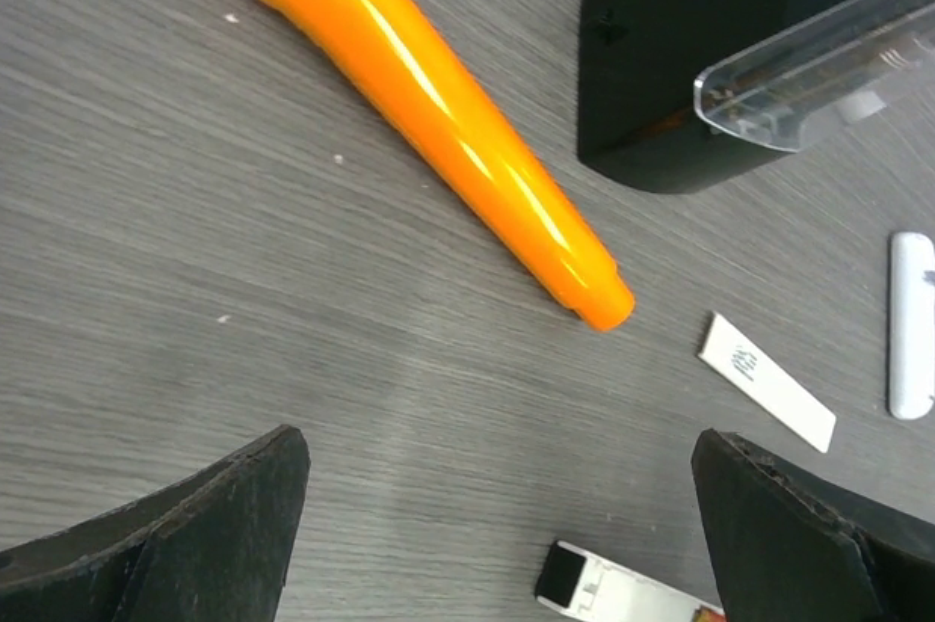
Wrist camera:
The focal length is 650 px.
### What's the approach-axis offset to the remote at 624,595 from the fingertips? No need to be exact.
31 mm

